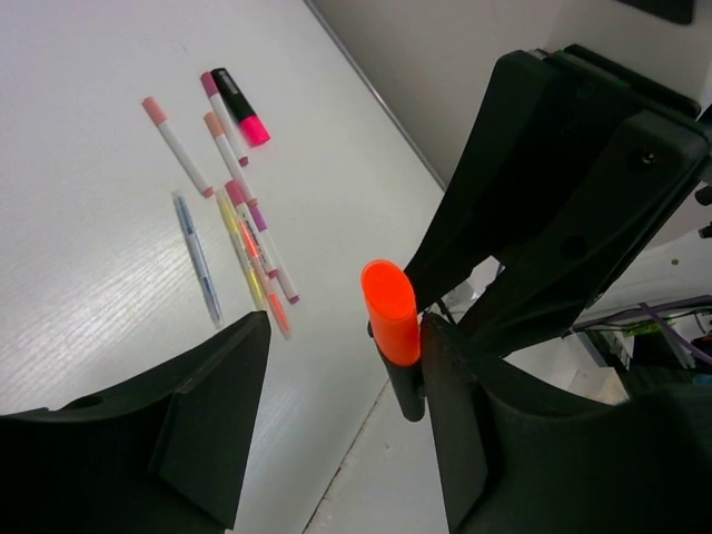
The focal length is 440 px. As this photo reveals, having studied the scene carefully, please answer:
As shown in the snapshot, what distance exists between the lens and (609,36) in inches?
5.73

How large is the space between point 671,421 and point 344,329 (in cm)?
52.6

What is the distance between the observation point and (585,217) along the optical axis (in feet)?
0.470

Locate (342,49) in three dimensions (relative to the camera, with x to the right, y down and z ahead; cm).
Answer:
(-3.0, -36.7, 73.0)

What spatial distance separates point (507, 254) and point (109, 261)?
35.9 centimetres

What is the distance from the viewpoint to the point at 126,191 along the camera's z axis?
0.430 meters

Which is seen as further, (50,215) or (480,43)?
(480,43)

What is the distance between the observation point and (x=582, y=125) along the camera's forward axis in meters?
0.152

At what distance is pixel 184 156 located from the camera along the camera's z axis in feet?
1.565

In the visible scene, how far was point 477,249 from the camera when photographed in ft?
0.647

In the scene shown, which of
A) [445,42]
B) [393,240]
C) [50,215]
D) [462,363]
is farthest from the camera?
[445,42]

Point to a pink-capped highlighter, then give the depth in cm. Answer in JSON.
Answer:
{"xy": [238, 106], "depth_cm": 53.6}

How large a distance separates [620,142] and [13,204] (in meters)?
0.442

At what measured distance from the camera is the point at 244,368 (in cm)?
12.2

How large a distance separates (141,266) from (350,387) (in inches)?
10.80

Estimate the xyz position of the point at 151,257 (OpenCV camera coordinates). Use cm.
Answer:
(-20.5, -1.0, 42.7)

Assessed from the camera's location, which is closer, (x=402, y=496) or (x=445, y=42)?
(x=402, y=496)

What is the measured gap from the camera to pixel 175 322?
0.423 metres
